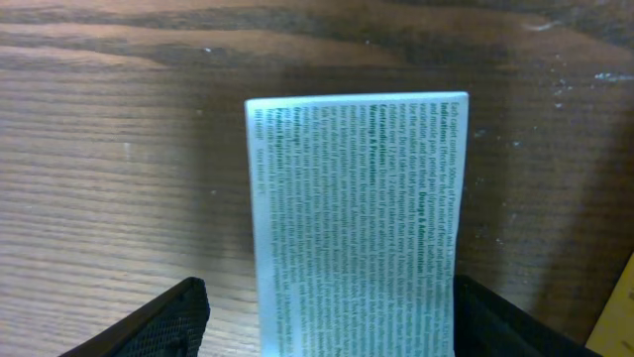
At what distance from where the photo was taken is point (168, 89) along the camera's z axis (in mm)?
105

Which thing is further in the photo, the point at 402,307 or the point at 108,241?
the point at 108,241

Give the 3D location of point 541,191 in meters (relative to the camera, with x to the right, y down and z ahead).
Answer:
(0.065, 0.004, 0.093)

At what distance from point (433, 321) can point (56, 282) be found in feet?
0.46

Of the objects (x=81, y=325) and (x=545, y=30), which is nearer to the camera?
(x=545, y=30)

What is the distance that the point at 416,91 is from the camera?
0.09m

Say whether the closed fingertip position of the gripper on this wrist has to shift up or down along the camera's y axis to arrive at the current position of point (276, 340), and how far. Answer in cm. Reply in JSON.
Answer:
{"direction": "down", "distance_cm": 2.0}

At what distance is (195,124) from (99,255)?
0.210ft

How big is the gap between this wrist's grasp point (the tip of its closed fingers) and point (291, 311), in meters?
0.01

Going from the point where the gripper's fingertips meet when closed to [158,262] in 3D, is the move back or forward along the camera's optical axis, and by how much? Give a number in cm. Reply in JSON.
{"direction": "forward", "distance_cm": 2.1}

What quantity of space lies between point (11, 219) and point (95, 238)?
0.119 ft

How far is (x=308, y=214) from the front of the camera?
0.306 feet

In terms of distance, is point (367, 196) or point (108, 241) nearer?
point (367, 196)

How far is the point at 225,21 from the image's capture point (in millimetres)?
99

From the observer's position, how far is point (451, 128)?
91 mm

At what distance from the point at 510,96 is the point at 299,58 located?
0.204ft

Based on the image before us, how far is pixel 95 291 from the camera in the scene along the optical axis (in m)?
0.12

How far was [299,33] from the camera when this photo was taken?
0.10m

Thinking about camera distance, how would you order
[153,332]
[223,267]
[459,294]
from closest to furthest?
[153,332]
[459,294]
[223,267]

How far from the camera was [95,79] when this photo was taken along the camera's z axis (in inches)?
4.29

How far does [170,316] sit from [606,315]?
121mm

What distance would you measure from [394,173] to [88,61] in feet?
0.35

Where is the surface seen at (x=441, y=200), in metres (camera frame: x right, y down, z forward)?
(0.034, 0.006, 0.091)

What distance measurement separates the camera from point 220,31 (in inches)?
3.94

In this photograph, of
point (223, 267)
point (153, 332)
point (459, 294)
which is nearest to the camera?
point (153, 332)

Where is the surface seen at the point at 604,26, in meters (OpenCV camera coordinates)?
(0.076, -0.041, 0.085)

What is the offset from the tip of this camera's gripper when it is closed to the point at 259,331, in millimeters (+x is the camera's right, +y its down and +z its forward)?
(-21, 21, 19)
